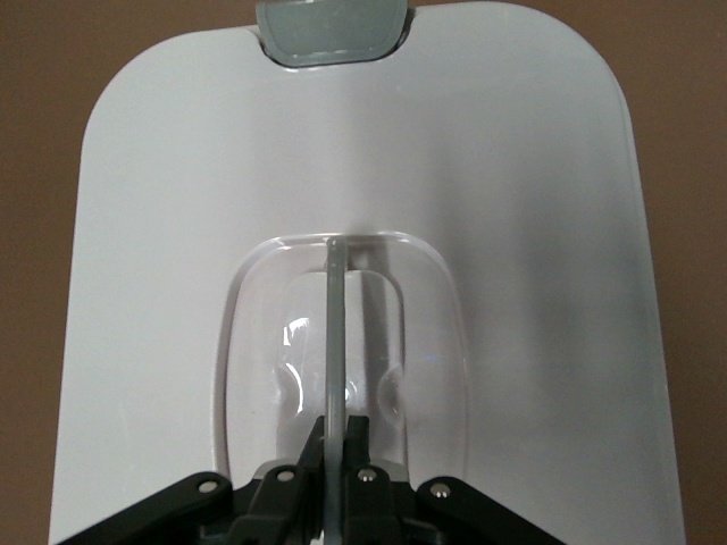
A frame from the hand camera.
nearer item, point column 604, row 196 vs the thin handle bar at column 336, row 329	the thin handle bar at column 336, row 329
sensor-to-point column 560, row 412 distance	0.20 metres
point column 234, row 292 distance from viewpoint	0.23 metres
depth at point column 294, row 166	0.23 metres
